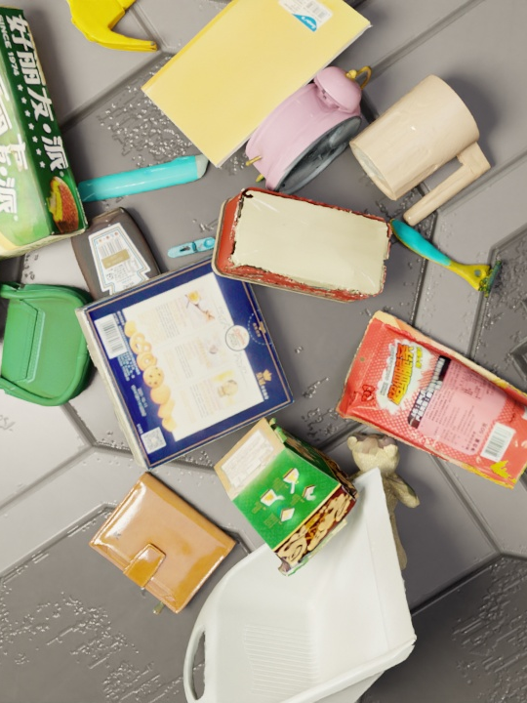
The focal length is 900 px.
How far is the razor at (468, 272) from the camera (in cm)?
95.8
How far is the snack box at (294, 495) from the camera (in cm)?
93.4
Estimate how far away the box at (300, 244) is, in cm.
91.4
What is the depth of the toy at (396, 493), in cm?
97.7
